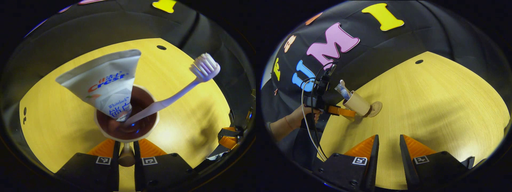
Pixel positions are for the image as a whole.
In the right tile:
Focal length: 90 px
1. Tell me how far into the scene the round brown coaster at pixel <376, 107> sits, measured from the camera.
0.384 metres
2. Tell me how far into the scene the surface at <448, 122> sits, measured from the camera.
0.152 metres
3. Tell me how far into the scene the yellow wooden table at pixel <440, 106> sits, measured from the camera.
0.197 metres
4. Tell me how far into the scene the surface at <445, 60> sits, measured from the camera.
0.308 metres
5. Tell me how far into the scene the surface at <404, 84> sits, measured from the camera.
0.380 metres
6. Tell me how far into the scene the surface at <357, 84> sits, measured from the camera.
0.708 metres
